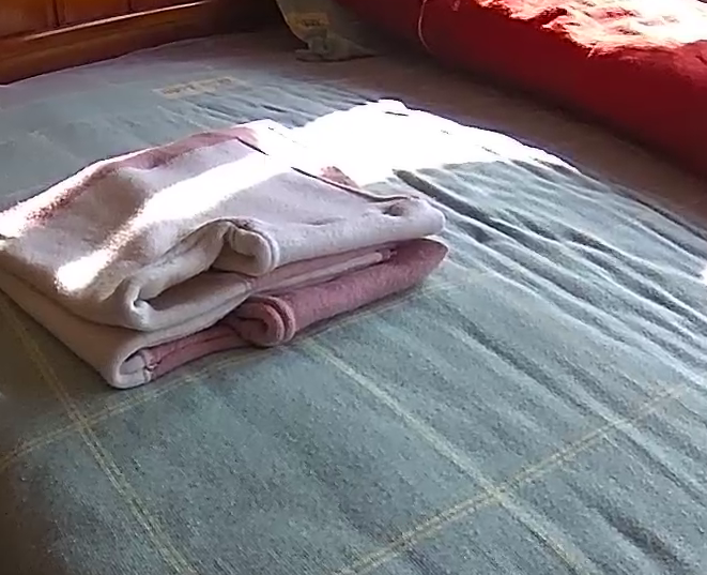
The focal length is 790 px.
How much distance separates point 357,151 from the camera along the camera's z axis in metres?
0.775

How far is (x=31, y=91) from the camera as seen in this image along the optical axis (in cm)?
95.7

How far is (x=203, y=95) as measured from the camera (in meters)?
0.932

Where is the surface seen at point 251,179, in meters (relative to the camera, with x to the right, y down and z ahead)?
(-0.070, -0.078, 0.566)

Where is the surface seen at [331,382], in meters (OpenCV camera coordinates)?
(-0.012, 0.051, 0.429)

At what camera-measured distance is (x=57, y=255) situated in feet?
1.570

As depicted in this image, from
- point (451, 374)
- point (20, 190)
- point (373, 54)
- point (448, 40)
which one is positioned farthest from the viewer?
point (373, 54)

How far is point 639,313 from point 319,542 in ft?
1.067

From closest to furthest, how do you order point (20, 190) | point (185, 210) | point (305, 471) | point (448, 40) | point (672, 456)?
point (305, 471) → point (672, 456) → point (185, 210) → point (20, 190) → point (448, 40)

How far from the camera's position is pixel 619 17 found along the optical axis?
3.165 ft

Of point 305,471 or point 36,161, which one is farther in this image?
point 36,161

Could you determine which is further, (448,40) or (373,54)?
(373,54)

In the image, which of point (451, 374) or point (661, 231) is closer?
point (451, 374)

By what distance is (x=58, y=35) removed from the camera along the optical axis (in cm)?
108.9

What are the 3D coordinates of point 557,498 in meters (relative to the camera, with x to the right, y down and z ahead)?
(0.102, 0.096, 0.370)

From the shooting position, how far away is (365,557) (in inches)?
12.69

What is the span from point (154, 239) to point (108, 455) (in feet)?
0.505

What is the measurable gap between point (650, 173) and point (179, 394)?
0.608 metres

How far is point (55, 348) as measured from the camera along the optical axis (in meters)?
0.444

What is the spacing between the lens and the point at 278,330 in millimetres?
442

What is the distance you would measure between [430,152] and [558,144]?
17.0 centimetres

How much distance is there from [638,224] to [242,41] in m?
0.773

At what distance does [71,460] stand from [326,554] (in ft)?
0.450
